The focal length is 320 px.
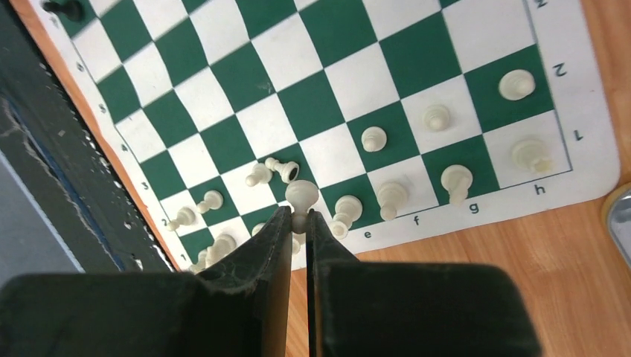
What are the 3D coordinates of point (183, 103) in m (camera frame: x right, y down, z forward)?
(-0.098, -0.056, 0.243)

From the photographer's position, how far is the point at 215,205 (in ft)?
0.845

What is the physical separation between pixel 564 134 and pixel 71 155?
0.393 meters

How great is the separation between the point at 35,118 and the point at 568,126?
425mm

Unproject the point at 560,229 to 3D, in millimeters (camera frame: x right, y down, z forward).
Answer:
(151, 32, 193)

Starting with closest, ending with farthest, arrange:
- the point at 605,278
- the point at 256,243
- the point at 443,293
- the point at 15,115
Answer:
the point at 443,293 → the point at 256,243 → the point at 605,278 → the point at 15,115

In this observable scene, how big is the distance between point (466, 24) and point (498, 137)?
66 millimetres

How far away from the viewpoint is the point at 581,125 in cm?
17.1

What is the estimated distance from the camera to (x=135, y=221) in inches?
12.05

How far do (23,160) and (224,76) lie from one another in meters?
0.255

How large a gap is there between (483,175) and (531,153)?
0.092 ft

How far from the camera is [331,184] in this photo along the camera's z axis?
22.8 centimetres

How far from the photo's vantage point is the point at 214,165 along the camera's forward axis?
0.254m

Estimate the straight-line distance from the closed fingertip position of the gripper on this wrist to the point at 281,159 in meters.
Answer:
0.091

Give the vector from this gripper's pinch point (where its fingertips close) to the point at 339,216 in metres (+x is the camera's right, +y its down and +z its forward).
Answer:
(0.024, 0.009, 0.068)

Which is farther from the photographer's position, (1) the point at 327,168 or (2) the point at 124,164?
(2) the point at 124,164

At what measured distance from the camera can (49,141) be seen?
30.6 centimetres

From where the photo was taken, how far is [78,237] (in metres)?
0.334

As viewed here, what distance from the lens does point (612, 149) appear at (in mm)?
171

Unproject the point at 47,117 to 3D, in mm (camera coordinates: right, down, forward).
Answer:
(-249, -56, 297)

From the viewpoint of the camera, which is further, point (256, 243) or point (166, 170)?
point (166, 170)

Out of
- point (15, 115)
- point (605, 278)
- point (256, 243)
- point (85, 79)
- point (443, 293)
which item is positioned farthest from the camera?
point (15, 115)

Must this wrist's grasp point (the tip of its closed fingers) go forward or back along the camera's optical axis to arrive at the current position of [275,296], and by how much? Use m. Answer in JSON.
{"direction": "back", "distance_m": 0.084}

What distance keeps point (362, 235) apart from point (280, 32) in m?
0.150

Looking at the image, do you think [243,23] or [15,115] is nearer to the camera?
[243,23]

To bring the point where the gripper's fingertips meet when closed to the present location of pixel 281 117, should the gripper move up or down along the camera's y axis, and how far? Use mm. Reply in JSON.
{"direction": "up", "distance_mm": 60}

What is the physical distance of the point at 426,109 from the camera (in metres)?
0.189
